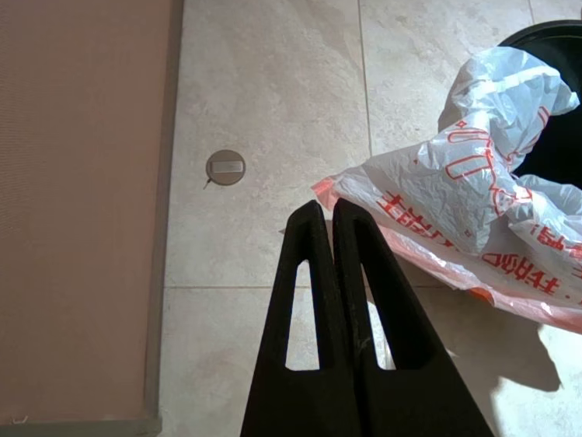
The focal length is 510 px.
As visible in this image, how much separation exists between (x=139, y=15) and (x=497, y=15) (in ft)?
2.188

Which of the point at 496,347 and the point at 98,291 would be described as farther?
the point at 496,347

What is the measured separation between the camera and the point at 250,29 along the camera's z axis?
2.906ft

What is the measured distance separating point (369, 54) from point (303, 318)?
47.9 cm

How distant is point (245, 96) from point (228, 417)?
49.1 cm

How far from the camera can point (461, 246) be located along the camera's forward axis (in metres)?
0.509

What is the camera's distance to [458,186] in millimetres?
470

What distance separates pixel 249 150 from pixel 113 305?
0.379 meters

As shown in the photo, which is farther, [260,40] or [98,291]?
[260,40]

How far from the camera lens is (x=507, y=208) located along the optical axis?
1.434 ft

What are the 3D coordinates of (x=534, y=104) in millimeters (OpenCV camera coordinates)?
(239, -113, 509)

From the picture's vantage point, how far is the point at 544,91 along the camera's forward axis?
51.7 cm

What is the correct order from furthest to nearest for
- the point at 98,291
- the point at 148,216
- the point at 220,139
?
1. the point at 220,139
2. the point at 148,216
3. the point at 98,291

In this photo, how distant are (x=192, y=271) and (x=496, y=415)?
1.463ft

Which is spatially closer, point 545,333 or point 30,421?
point 30,421

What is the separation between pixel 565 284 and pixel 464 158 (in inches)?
5.69

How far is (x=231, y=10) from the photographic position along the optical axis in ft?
2.950

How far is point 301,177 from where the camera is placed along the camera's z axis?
2.537 feet

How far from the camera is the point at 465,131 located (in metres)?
0.465

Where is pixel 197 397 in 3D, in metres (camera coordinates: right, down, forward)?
(-0.119, 0.223, 0.624)

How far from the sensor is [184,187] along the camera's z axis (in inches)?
29.41

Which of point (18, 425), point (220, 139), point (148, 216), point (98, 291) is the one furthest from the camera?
point (220, 139)

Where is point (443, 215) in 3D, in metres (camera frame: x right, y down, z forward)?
(0.145, -0.004, 0.494)
